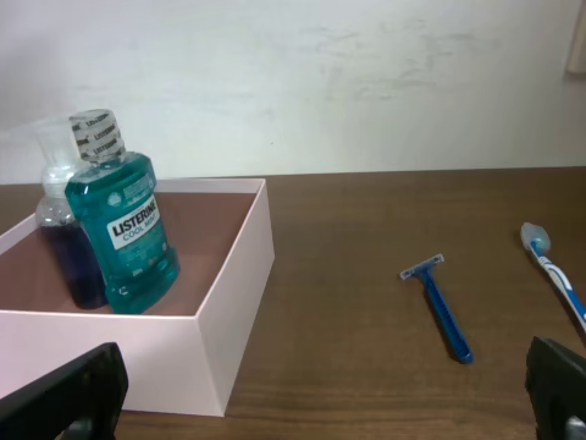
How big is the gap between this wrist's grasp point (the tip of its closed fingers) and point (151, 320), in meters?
0.155

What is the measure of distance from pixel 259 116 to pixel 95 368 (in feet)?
1.767

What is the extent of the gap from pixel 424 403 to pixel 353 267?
6.45 inches

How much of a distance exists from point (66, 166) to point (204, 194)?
11.9 cm

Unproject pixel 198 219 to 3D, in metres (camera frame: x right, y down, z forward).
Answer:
(-0.096, -0.001, 0.412)

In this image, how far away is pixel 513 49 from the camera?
0.518 meters

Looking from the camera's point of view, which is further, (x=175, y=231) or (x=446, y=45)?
(x=446, y=45)

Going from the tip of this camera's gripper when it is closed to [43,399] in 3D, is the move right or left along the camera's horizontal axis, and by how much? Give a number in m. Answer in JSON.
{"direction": "left", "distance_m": 0.051}

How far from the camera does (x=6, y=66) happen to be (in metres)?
0.585

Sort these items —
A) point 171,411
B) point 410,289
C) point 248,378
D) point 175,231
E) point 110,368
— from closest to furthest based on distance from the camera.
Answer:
point 110,368 → point 171,411 → point 248,378 → point 410,289 → point 175,231

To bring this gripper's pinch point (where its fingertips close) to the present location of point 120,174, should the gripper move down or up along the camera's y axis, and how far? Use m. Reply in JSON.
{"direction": "up", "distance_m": 0.070}

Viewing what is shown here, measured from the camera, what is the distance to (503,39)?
1.685 ft

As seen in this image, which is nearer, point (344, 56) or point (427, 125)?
point (344, 56)

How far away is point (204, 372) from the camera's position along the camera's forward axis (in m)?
0.243

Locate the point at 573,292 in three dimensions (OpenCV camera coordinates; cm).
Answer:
(24.5, 6.4, 33.1)

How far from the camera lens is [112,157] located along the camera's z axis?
0.316m

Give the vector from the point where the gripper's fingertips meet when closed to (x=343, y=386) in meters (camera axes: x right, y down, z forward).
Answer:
(0.032, 0.085, 0.189)

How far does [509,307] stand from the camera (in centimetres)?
33.9

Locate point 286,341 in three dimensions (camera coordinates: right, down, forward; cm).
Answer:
(-0.5, 10.0, 32.6)

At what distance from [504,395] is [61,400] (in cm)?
28.1

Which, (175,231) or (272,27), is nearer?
(175,231)

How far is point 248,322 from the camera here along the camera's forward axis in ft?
1.088

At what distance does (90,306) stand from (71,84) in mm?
380

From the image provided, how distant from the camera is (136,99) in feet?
1.952

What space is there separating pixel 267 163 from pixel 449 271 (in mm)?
343

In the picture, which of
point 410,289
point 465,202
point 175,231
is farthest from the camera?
point 465,202

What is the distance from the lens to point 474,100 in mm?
557
